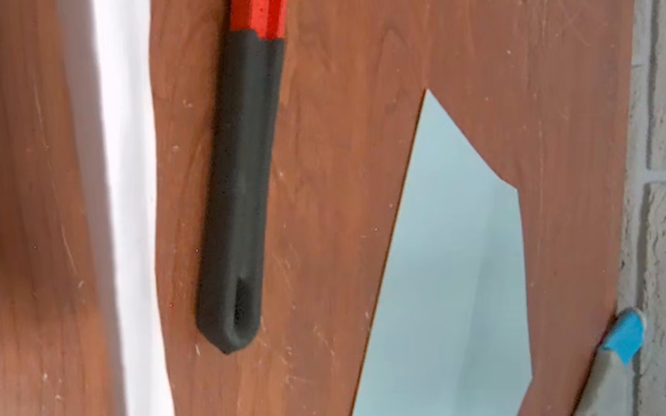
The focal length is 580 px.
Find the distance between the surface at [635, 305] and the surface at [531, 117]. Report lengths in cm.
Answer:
36.5 centimeters.
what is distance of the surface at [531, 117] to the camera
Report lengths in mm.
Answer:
501 millimeters.
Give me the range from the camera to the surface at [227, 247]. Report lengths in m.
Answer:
0.206 meters.
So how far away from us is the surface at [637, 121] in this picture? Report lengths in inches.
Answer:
30.7 inches.
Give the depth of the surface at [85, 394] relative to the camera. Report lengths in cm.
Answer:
16.9 centimeters.
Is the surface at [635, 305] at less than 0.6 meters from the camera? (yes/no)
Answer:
No.
